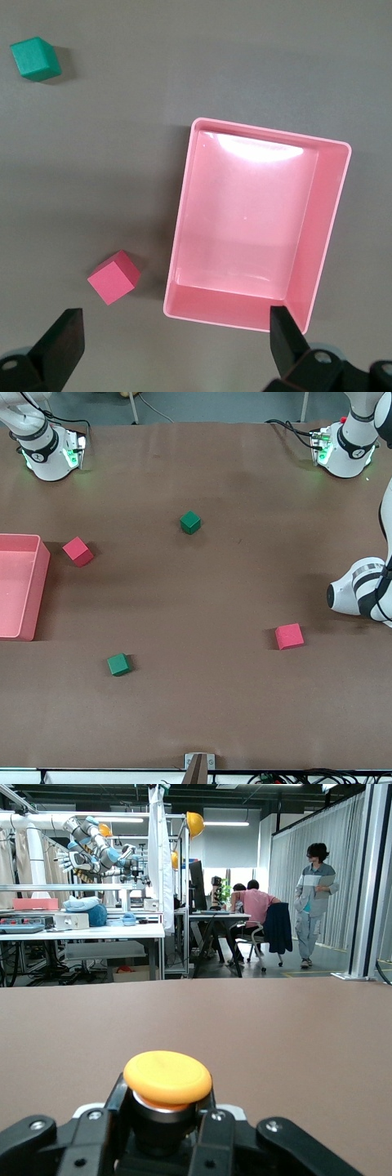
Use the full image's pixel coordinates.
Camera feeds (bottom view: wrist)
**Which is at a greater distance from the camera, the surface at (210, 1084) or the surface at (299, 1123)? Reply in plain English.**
Of the pair the surface at (210, 1084) and the surface at (299, 1123), the one farther out is the surface at (299, 1123).

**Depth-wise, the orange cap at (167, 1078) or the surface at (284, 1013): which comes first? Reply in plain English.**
In this photo, of the orange cap at (167, 1078) and the surface at (284, 1013), the one closer to the camera is the orange cap at (167, 1078).

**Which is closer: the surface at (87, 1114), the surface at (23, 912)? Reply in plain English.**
Between the surface at (23, 912) and the surface at (87, 1114), the nearer to the camera turns out to be the surface at (87, 1114).

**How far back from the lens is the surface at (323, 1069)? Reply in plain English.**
The z-distance from the camera to the surface at (323, 1069) is 11.8 inches.

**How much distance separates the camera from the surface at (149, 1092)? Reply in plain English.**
The depth of the surface at (149, 1092) is 4.6 inches.

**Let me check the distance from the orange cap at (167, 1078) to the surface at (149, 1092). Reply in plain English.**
A straight line from the orange cap at (167, 1078) to the surface at (149, 1092) would be 0.4 inches long.

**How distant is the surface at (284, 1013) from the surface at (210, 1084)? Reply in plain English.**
A straight line from the surface at (210, 1084) to the surface at (284, 1013) would be 12.9 inches long.

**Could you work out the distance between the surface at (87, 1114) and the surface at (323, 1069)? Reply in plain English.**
distance from the surface at (87, 1114) to the surface at (323, 1069) is roughly 9.7 inches

